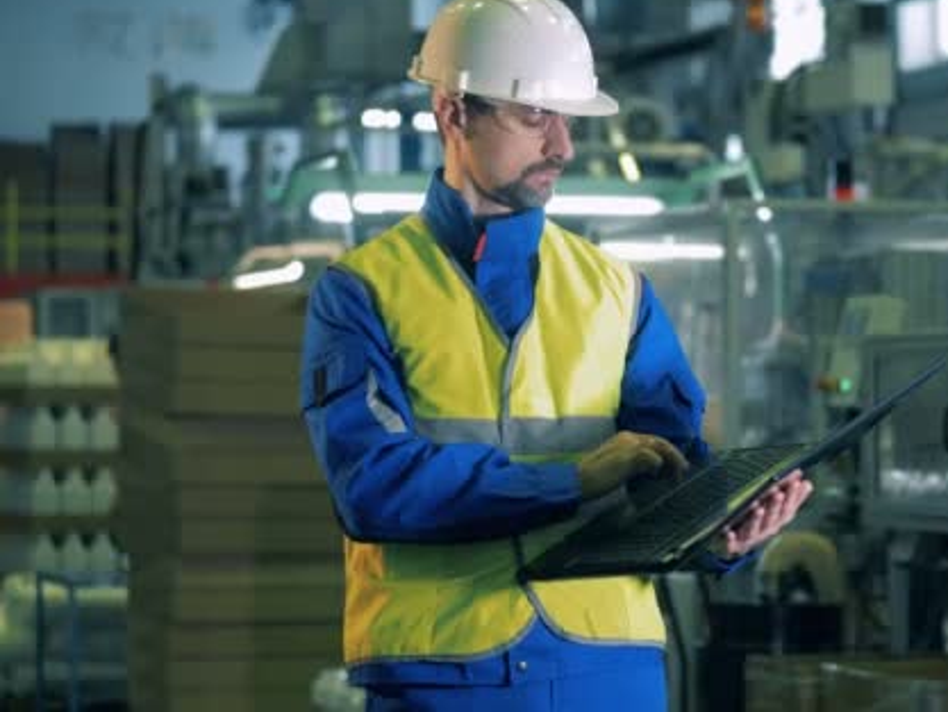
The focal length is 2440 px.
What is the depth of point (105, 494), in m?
8.05
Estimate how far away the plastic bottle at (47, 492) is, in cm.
802.3
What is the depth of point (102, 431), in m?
8.25
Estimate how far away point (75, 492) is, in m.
8.03
